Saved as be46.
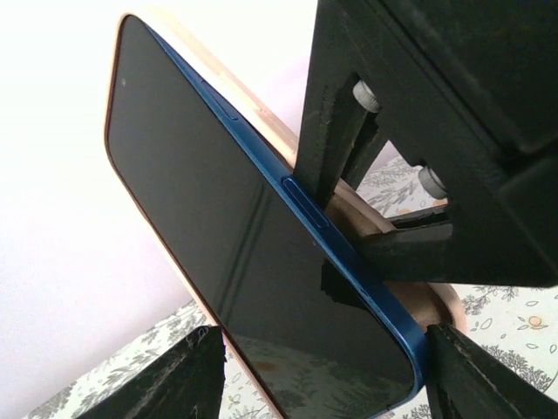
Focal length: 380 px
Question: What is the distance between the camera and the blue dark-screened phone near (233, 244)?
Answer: Roughly 12 centimeters.

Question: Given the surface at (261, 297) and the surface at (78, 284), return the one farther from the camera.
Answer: The surface at (78, 284) is the more distant one.

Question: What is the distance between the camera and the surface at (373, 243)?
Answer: It's about 9 centimeters away.

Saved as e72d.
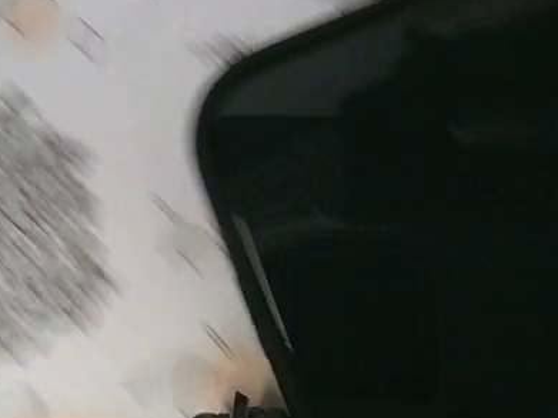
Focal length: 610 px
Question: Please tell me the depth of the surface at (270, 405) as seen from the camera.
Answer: Roughly 10 centimeters from the viewpoint.

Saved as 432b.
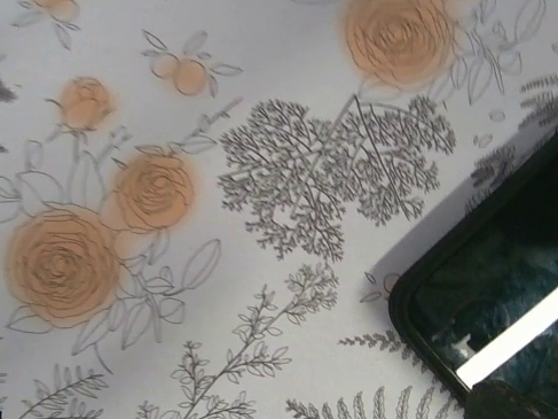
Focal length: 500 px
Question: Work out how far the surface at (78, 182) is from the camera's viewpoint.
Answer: Estimated at 17 centimeters.

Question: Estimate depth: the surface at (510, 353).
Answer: Looks like 18 centimeters.

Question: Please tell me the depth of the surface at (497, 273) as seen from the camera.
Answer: 18 centimeters from the camera.

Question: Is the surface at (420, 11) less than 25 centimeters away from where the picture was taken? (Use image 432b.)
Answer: yes

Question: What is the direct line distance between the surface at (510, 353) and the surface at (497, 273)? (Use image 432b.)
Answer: It comes to 3 centimeters.

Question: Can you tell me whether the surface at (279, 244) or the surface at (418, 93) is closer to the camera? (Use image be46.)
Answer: It's the surface at (418, 93).

